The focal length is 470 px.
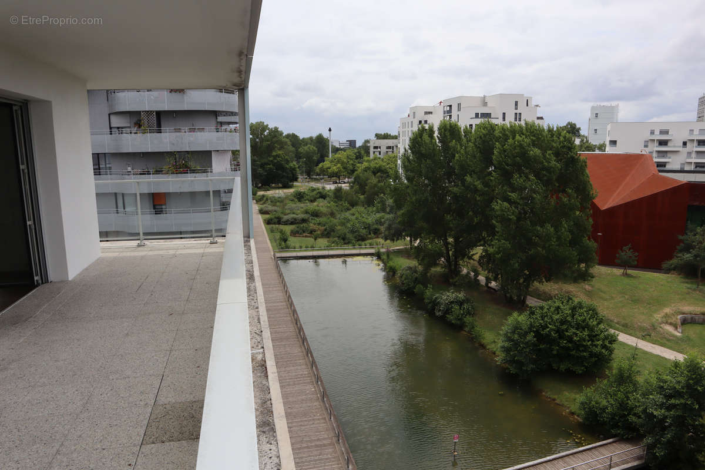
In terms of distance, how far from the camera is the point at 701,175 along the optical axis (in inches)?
983

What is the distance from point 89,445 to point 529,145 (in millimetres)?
15559

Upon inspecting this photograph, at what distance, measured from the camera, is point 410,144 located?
20406mm

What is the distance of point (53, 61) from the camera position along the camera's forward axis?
13.7ft

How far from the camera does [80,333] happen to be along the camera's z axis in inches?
126

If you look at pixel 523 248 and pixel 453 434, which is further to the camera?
pixel 523 248

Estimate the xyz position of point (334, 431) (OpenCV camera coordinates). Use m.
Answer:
(-0.33, 3.66, 8.73)

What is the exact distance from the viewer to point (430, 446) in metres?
9.62

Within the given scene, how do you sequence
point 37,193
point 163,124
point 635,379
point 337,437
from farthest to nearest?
point 163,124
point 635,379
point 337,437
point 37,193

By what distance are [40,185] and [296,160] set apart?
7550 centimetres

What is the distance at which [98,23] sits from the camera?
2.87 metres

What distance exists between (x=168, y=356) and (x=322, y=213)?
32.1 meters

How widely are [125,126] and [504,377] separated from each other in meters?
13.3

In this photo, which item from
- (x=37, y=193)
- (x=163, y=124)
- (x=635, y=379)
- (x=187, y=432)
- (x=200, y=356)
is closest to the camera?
(x=187, y=432)

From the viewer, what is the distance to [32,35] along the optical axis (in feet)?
10.3

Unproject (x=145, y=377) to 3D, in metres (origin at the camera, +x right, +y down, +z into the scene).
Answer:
(-1.15, 0.79, 2.60)

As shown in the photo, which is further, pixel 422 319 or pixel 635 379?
pixel 422 319

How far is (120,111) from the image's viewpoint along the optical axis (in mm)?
14062

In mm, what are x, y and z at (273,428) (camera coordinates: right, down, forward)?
(-368, 901, 2180)

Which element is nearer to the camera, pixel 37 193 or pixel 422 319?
pixel 37 193

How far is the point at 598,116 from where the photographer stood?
72.2m

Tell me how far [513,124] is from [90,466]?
1693 centimetres

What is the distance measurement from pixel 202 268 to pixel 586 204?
1433cm
